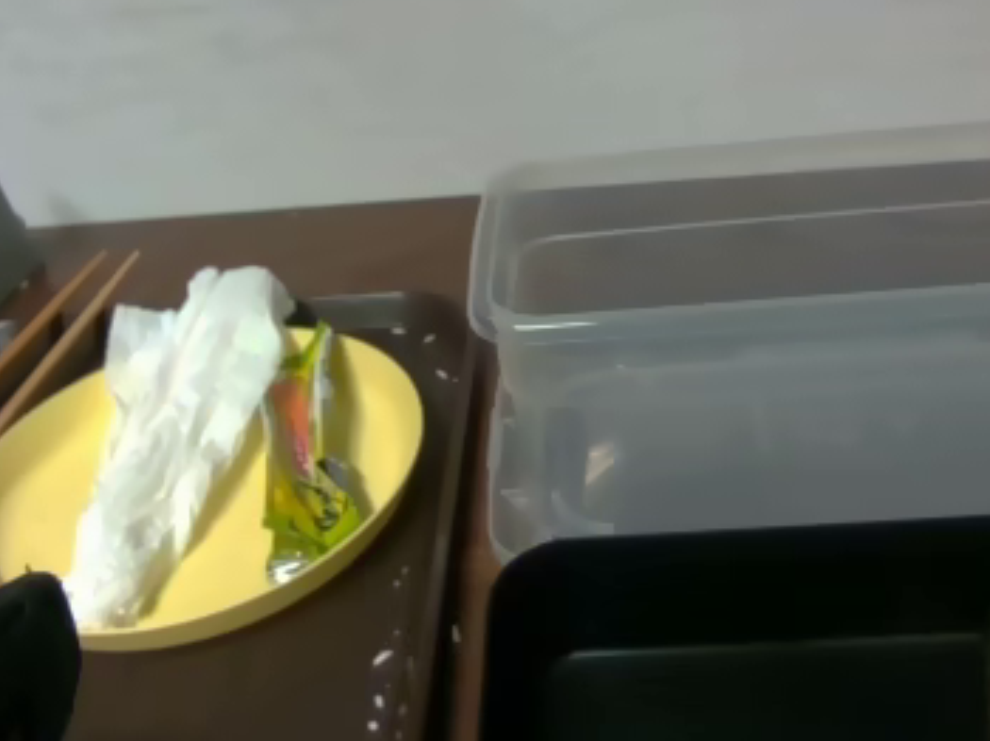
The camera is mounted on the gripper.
[request] Give the end-effector-frame move to the dark serving tray seen at (734,671), all three parts. Measure in m.
[reply] The dark serving tray seen at (734,671) is 0.066 meters right, 0.141 meters down and 0.139 meters forward.
[request] Which direction and how far sideways to align the fingertips with the yellow plate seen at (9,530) in m?
[reply] That's 0.200 meters left.
[request] how far ahead of the gripper tips is the yellow plate along its axis
Measure in m.
[reply] Looks like 0.219 meters.
